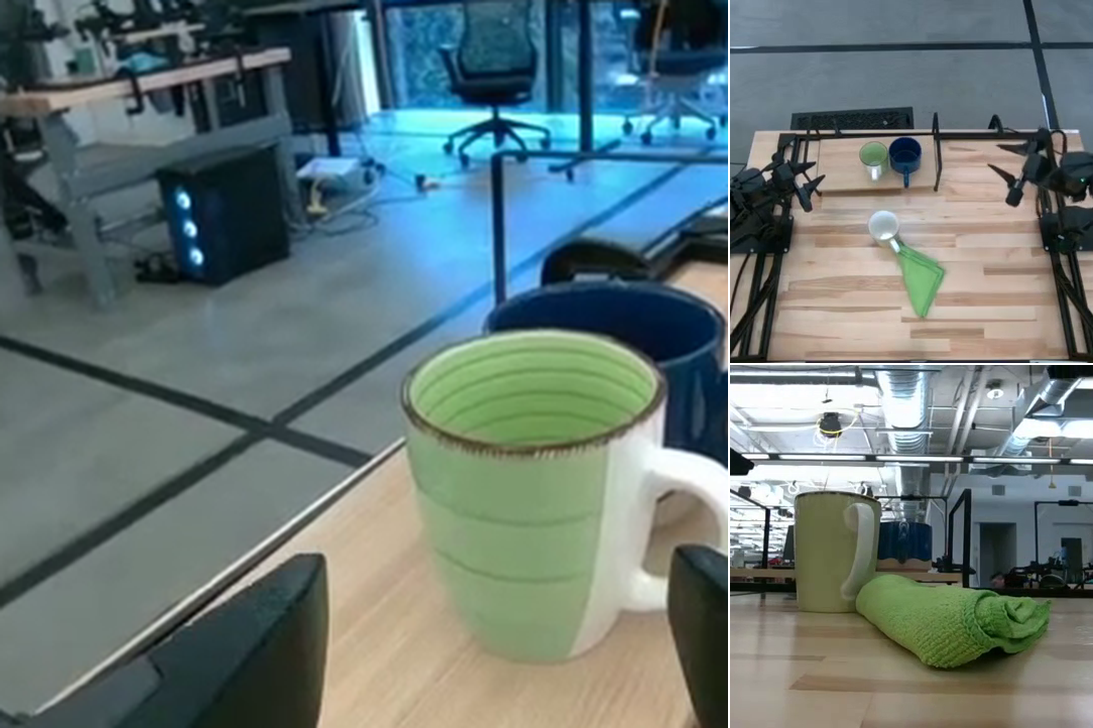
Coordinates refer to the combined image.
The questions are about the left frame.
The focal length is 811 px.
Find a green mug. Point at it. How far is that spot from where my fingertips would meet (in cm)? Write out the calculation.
Where the fingertips would meet: at (494, 587), depth ≈ 11.0 cm
Green mug: at (536, 497), depth ≈ 24.9 cm
Forward = object depth - fingertip depth = 24.9 - 11.0 = 13.9 cm
Right of the fingertips ≈ 2.6 cm
Down from the fingertips ≈ -0.3 cm
Distance = √(forward² + right² + down²) = √(13.9² + 2.6² + (-0.3)²) = 14.1 cm
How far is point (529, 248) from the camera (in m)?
3.587
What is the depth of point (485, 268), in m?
3.545
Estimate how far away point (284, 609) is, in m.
0.086
